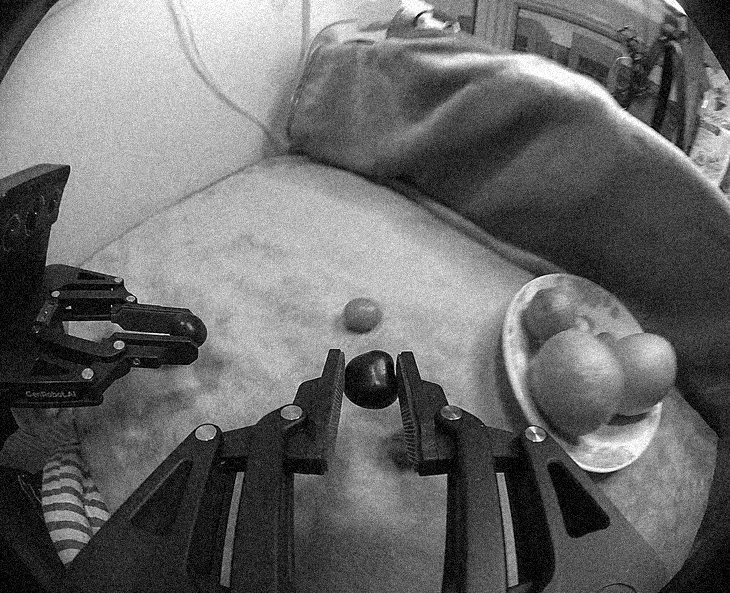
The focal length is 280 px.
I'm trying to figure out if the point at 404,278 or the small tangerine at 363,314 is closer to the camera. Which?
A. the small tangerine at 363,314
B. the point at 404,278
A. the small tangerine at 363,314
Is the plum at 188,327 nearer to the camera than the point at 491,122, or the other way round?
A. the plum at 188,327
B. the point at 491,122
A. the plum at 188,327
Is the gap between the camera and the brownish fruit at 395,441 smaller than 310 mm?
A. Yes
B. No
A. Yes
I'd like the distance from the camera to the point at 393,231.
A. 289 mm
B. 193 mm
A. 289 mm
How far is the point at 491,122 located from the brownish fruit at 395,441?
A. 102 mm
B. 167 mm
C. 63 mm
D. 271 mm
D. 271 mm
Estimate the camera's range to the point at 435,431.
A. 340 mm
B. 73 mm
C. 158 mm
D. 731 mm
B. 73 mm
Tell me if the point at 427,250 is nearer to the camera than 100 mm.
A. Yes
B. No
B. No
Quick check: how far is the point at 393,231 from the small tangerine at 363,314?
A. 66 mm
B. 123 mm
B. 123 mm
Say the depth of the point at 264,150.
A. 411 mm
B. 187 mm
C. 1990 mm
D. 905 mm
A. 411 mm
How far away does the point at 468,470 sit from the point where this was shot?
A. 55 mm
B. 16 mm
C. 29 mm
A. 55 mm
